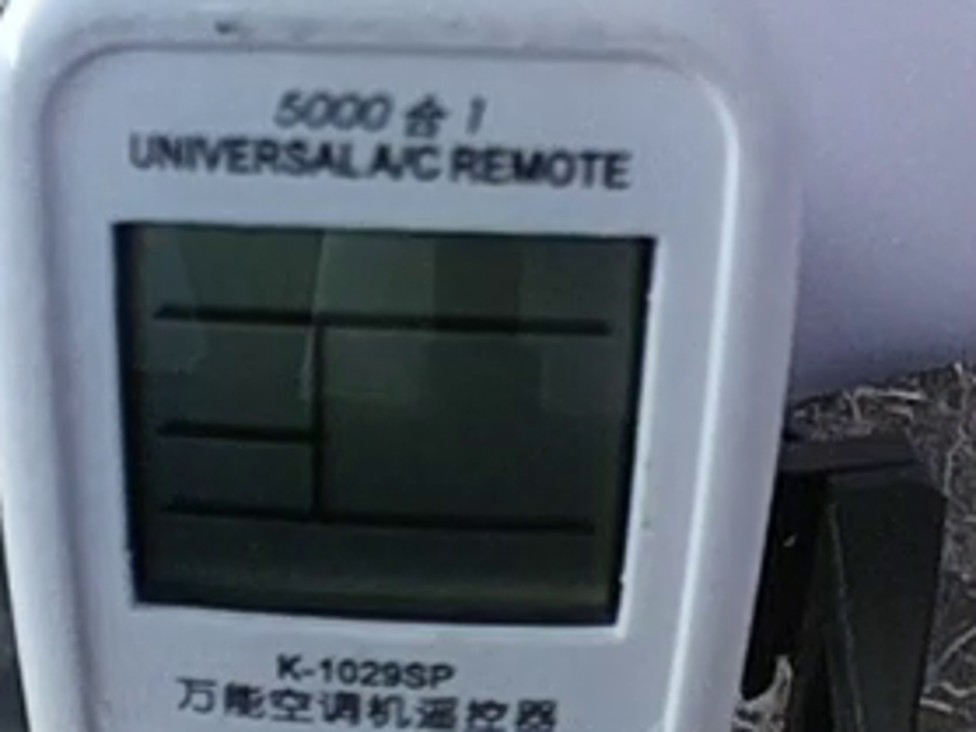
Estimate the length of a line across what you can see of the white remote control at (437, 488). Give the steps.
Real size: about 5.1 cm
Opposite edges: (1, 488), (771, 488)
Size in the image = 771 - 1 = 770 px
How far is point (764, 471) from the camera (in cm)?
7.4
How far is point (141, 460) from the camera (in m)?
0.08
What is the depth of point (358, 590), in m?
0.08
